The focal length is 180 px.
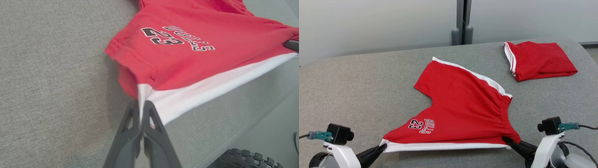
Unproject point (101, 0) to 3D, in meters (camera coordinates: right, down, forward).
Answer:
(-0.067, -0.117, 0.249)

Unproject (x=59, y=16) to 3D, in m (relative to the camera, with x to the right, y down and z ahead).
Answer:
(-0.110, -0.083, 0.216)

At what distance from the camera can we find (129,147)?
0.241ft

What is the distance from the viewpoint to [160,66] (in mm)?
140

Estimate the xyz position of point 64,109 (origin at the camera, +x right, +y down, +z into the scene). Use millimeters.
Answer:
(-90, 27, 182)

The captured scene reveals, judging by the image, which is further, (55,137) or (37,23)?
(37,23)

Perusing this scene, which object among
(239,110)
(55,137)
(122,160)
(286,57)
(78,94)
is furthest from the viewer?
(239,110)

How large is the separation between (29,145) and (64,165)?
38 mm

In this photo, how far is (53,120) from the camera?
0.570 ft

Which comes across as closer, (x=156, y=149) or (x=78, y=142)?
(x=156, y=149)

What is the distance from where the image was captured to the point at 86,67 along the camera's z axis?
20.6cm

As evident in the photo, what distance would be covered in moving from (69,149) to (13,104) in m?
0.070

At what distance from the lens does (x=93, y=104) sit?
196 mm

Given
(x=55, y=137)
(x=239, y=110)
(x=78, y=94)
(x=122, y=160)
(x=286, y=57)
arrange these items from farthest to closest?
(x=239, y=110), (x=286, y=57), (x=78, y=94), (x=55, y=137), (x=122, y=160)

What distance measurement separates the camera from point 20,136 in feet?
0.519

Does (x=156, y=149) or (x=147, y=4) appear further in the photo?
(x=147, y=4)

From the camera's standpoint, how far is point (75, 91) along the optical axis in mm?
192

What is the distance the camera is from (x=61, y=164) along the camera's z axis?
0.166 metres

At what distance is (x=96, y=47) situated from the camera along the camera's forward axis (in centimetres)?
21.9

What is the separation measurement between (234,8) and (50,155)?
0.351m

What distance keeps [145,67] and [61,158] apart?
125 millimetres

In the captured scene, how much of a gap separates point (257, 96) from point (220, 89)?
8.63 inches

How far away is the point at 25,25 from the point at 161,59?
0.164 meters
